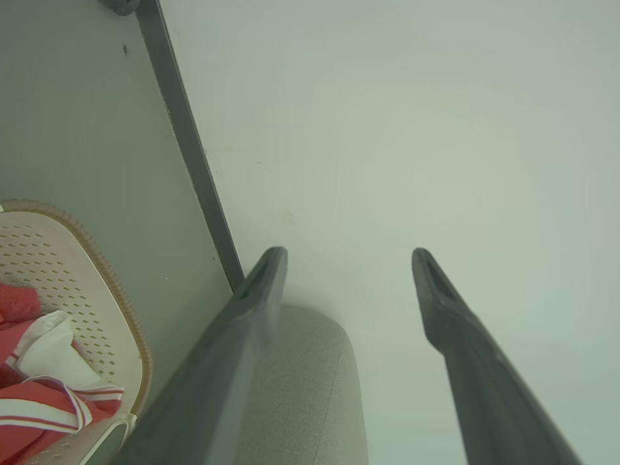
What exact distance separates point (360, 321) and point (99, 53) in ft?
2.314

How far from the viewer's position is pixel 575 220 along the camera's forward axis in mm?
509

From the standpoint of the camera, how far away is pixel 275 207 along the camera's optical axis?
67.2 cm

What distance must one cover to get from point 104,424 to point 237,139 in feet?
1.615

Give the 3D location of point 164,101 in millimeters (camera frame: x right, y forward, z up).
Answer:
(-275, 634, 250)

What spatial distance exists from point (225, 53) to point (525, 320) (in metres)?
0.785

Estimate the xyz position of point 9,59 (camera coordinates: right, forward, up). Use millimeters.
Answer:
(-361, 400, 209)

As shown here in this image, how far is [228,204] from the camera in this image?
70.1cm

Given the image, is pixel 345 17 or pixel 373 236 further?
pixel 373 236

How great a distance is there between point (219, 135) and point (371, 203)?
0.320m

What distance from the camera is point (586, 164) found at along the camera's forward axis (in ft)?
1.542

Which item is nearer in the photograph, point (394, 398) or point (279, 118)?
point (279, 118)

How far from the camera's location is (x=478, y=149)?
1.684ft

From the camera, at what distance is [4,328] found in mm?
363

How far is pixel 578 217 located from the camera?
50.6 cm

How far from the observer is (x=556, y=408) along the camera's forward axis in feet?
2.252

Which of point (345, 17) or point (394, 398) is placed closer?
point (345, 17)
